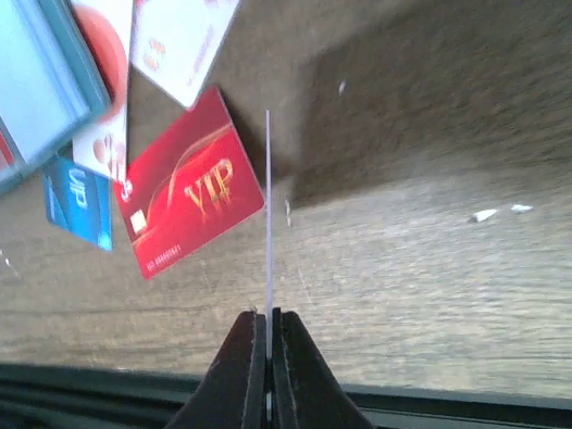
Quick check: width of the red card at pixel 191,187, in m? Digits only.
0.052
The red card at pixel 191,187 and the blue VIP card at pixel 78,194: which of them is farther from the lens?
blue VIP card
